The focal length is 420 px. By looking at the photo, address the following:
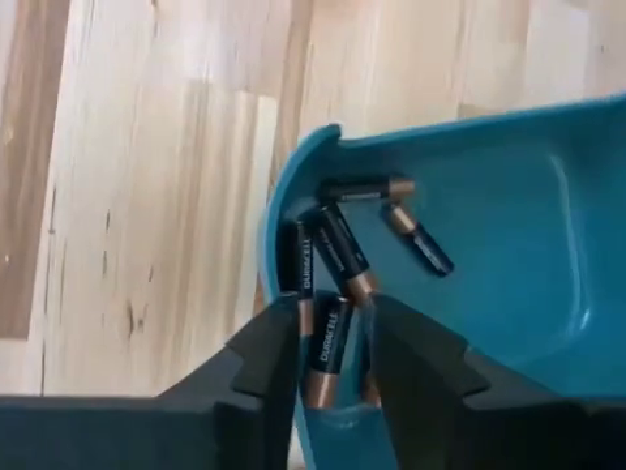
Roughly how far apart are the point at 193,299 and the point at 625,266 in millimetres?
218

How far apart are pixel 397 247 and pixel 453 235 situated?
0.033 m

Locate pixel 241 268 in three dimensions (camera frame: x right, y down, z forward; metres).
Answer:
(-0.032, 0.015, 0.190)

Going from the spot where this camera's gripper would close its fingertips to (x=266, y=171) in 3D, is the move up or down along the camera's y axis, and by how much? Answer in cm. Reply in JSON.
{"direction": "up", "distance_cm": 4.9}

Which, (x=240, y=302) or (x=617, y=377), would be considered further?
(x=617, y=377)

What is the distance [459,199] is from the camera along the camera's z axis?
215 mm

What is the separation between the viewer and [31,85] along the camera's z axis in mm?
159

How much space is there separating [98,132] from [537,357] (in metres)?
0.245

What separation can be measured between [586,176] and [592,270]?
0.173ft

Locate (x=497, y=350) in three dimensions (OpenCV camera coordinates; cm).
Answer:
(9.9, 6.2, 22.8)

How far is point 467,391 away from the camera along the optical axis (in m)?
0.061

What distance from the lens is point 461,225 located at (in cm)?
21.8

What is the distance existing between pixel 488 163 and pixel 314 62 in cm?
10.0

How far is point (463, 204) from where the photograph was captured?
21.6cm

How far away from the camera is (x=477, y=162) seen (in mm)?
215

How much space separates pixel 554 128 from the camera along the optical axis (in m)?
0.208

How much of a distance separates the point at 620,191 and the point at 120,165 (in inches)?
9.30

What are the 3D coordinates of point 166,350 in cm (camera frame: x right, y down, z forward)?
(-6.3, 5.0, 17.9)

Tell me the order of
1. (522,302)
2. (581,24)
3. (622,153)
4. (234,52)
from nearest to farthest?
(234,52), (622,153), (522,302), (581,24)

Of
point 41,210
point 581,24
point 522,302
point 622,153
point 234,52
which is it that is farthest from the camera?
point 581,24

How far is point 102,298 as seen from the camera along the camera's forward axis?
17.0cm

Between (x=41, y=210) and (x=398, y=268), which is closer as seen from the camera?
(x=41, y=210)

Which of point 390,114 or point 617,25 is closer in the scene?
point 390,114

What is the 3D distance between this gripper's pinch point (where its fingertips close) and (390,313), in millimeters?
21

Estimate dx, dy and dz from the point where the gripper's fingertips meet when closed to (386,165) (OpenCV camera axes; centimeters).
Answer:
(2.7, -5.2, 8.4)

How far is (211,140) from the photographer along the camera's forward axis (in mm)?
183

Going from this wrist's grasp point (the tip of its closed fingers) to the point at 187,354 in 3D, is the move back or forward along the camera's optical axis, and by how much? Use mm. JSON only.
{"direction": "forward", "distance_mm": 73}
